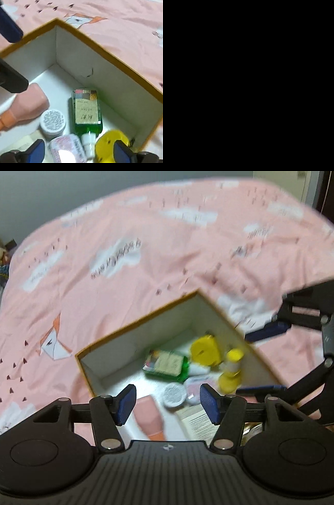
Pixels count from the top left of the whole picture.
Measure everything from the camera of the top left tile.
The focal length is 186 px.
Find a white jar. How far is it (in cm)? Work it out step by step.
Location: (53, 122)
Edges: (47, 110), (58, 136)
Apparent size = √((58 - 47)² + (136 - 110)²) = 28 px
Real size ≈ 4.4 cm
Depth = focal length · real size / apparent size = 186 · 4.4 / 28 = 29.2 cm
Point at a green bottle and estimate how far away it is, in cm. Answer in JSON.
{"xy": [86, 111], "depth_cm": 29.6}
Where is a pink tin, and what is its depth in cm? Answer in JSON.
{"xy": [66, 153], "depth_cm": 27.3}
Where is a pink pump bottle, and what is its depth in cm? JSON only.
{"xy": [31, 104], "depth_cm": 27.7}
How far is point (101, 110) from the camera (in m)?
0.323
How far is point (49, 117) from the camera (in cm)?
28.0
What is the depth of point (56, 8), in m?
0.484
